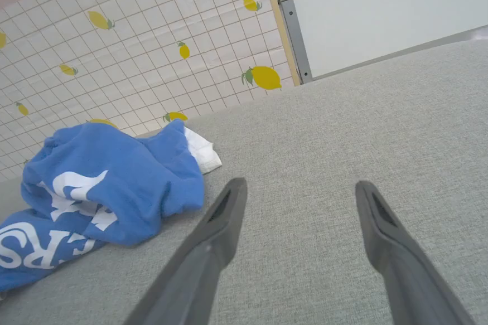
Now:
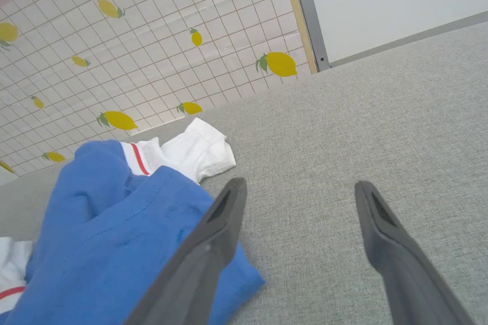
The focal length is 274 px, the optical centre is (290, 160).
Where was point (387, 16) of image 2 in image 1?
[367, 35]
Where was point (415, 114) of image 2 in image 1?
[375, 123]
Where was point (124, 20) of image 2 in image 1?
[114, 32]
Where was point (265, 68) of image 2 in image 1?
[250, 81]
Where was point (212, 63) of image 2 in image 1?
[199, 75]
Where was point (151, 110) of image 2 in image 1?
[137, 119]
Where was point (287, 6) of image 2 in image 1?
[272, 24]
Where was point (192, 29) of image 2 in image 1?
[180, 42]
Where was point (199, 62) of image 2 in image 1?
[187, 73]
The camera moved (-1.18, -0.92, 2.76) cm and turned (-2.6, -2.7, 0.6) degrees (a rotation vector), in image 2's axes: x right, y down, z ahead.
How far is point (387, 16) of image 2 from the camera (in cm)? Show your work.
In image 1: (367, 35)
Lens distortion: small
Corrected for the turn = (367, 35) rotated by (2.6, 2.7, -0.6) degrees = (382, 17)
Shift in x = 382 - 387 = -5 px, too small to triangulate
Estimated depth ~ 94.5 cm
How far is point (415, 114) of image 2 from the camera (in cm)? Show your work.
In image 1: (375, 123)
Lens distortion: small
Corrected for the turn = (375, 123) rotated by (2.6, 2.7, -0.6) degrees = (390, 109)
Shift in x = 390 - 415 = -25 px
Pixels from centre = 390 - 290 = 100 px
Depth = (focal length * move right - pixels from centre * move ahead) / shift = (274 * (-1.18) - 100 * 2.76) / (-25) = (-323.32 - 276) / (-25) = -599.32 / (-25) = 24.0 cm
